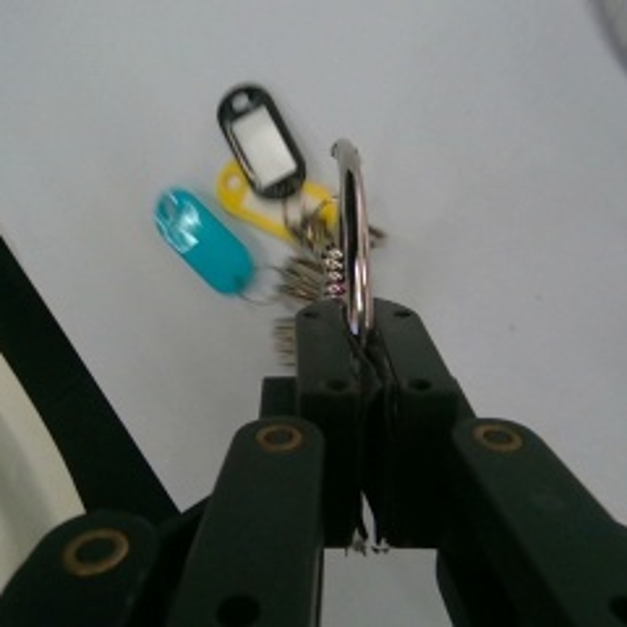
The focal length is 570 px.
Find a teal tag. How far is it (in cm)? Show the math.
Pixel: (202, 241)
Edge pixels: (159, 195), (249, 286)
Apparent size = √((249 − 159)² + (286 − 195)²) = 128 px
Actual size ≈ 4.9 cm
Depth = focal length × actual size / apparent size = 570 × 4.9 / 128 = 21.8 cm
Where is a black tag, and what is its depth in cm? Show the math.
Pixel: (262, 126)
Edge pixels: (234, 156), (285, 130)
Apparent size = √((285 − 234)² + (156 − 130)²) = 57 px
Actual size ≈ 2.1 cm
Depth = focal length × actual size / apparent size = 570 × 2.1 / 57 = 21.0 cm
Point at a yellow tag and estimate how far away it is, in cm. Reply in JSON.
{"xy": [239, 192], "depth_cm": 21.1}
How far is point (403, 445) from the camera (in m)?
0.079
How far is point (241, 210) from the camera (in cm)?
21.0
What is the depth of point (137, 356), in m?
0.225
